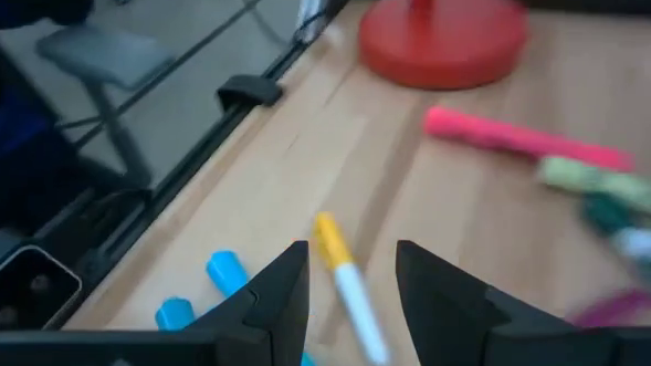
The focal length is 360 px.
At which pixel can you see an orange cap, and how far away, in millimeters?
(329, 239), 199 millimeters

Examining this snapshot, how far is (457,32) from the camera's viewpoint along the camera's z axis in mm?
301

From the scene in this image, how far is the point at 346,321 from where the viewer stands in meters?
0.18

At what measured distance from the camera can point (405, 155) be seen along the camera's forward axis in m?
0.25

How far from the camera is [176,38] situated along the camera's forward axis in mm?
2169

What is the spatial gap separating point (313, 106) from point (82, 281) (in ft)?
0.65

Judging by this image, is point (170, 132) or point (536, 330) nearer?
point (536, 330)

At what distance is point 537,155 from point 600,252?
0.07 meters

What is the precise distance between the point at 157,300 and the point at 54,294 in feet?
0.17

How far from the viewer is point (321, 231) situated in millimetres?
205

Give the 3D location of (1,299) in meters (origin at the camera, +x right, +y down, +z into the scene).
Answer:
(-0.149, 0.053, 0.159)

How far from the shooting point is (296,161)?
0.26 m

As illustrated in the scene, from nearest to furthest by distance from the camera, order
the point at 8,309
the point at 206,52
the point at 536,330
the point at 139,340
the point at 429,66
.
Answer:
the point at 139,340
the point at 536,330
the point at 8,309
the point at 429,66
the point at 206,52

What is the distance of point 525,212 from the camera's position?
0.21 m

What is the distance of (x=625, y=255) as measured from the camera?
185 mm

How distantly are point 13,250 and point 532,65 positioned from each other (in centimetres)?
37.1

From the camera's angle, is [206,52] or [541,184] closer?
[541,184]

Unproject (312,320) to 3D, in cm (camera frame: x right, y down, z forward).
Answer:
(-0.7, 6.9, 17.8)
